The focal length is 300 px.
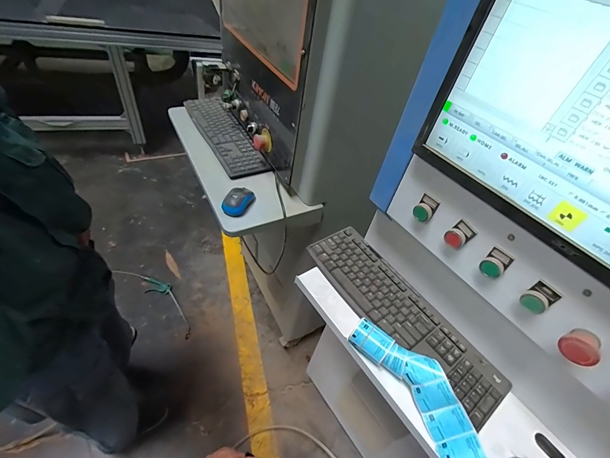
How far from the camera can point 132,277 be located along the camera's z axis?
1758 mm

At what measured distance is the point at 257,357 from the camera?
153.6 cm

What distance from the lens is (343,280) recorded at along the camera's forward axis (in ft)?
2.083

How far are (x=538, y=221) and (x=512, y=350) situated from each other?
0.362 m

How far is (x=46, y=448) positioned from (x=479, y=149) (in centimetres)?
178.8

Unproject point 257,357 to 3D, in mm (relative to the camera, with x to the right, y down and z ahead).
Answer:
(-240, 643, 1536)

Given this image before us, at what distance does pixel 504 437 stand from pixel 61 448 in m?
1.558

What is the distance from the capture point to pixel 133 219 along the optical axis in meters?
2.113

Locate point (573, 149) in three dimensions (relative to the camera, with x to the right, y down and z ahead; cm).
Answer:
(28.2, -8.3, 31.2)

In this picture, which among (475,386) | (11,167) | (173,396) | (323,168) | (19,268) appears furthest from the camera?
(173,396)

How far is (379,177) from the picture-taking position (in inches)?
21.97

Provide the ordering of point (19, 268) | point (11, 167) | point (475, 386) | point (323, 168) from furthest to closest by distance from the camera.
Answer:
point (323, 168)
point (475, 386)
point (11, 167)
point (19, 268)

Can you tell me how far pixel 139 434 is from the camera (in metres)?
1.258

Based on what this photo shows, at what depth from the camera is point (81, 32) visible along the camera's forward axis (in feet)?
6.692

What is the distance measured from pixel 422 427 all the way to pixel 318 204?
51.7cm

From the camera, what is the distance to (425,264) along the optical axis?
673 millimetres

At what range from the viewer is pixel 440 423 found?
470 mm

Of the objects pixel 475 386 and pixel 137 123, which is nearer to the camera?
pixel 475 386

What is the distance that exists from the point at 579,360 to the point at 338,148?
0.546 metres

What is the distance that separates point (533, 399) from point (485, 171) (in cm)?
46.6

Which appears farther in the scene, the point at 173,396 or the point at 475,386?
the point at 173,396

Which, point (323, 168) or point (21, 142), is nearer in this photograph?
point (21, 142)

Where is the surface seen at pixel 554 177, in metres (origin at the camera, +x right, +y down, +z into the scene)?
(0.280, -0.058, 0.333)
